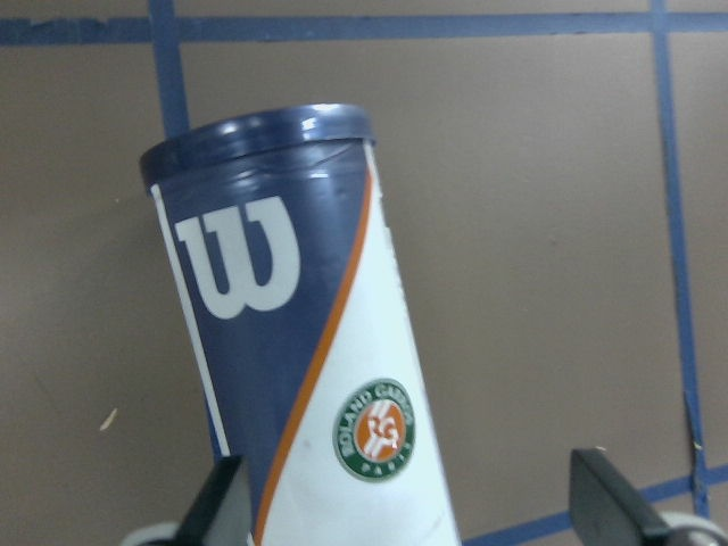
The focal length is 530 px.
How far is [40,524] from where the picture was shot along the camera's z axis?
0.202 metres

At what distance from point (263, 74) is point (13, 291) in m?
0.129

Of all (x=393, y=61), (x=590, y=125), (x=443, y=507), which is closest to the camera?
(x=443, y=507)

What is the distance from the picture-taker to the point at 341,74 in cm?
22.8

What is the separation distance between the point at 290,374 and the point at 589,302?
0.576 feet

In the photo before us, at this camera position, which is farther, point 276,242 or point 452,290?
point 452,290

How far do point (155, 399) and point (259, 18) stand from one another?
0.531 ft

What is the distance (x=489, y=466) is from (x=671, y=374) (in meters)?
0.114

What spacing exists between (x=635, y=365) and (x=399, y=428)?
172mm

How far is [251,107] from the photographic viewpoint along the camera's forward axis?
0.219m

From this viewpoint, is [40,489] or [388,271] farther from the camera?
[40,489]

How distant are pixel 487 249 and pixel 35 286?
0.190 m

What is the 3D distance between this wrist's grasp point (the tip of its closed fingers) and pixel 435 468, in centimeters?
1.3

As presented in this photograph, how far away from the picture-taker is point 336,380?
0.502 ft

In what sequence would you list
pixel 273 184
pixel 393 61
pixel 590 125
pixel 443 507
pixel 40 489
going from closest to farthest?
1. pixel 273 184
2. pixel 443 507
3. pixel 40 489
4. pixel 393 61
5. pixel 590 125

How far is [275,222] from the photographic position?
148mm

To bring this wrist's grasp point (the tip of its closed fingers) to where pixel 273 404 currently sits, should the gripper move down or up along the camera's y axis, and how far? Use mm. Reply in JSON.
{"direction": "up", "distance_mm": 20}

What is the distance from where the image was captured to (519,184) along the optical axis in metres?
0.253

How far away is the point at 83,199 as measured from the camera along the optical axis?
0.204 meters

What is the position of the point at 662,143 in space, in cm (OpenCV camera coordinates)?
(15.5, -6.8, 27.5)

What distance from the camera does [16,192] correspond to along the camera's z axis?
0.198 m

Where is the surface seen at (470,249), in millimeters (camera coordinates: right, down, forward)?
(49, -12, 247)

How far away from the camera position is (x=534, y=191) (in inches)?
10.03

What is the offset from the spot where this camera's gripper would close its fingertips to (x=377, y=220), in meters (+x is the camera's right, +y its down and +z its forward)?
(-0.009, -0.074, 0.000)

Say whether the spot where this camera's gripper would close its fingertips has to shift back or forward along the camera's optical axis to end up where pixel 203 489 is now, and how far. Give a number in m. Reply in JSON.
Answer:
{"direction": "back", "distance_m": 0.034}

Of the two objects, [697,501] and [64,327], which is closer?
[64,327]

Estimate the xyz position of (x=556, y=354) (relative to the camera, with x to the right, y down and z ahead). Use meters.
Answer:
(0.094, 0.039, 0.261)
